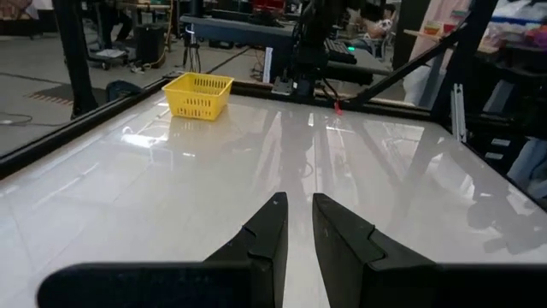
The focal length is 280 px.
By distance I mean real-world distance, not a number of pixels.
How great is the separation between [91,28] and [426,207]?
5181 millimetres

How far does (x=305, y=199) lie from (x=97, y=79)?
13.162ft

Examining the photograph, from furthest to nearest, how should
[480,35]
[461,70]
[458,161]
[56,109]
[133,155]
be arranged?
[56,109]
[461,70]
[480,35]
[458,161]
[133,155]

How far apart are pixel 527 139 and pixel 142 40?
4535 mm

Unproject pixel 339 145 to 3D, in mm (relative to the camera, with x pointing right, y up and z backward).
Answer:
(116, 20, -503)

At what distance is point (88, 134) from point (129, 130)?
0.06 meters

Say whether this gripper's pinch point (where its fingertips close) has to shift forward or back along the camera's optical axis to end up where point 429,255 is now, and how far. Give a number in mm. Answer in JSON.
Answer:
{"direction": "forward", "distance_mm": 182}

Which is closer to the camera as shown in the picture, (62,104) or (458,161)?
(458,161)

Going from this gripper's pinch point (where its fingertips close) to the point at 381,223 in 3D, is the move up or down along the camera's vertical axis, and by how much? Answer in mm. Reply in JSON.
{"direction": "down", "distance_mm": 60}

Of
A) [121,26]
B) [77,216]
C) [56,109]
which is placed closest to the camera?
[77,216]

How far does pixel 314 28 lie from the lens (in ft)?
2.00

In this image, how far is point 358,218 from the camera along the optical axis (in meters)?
0.08

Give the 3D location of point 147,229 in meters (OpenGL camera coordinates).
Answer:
(-0.130, -0.074, -0.279)

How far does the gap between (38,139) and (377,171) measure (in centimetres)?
51.0

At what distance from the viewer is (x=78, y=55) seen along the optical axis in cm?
222.5

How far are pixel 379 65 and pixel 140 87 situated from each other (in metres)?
0.93

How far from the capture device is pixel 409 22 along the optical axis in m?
3.40

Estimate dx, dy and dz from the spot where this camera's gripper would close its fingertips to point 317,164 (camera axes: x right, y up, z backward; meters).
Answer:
(0.055, 0.007, -0.323)

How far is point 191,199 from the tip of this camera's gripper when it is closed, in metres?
0.24

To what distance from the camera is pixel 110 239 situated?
26.2 cm

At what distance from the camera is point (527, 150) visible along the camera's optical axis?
757 mm

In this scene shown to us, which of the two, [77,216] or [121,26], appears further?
[121,26]

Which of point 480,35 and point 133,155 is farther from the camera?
point 480,35

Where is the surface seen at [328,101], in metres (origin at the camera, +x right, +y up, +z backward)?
(0.132, 0.139, -0.695)

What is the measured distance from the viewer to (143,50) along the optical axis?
13.439 ft

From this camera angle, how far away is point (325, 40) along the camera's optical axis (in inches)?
24.97

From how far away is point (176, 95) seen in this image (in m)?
0.53
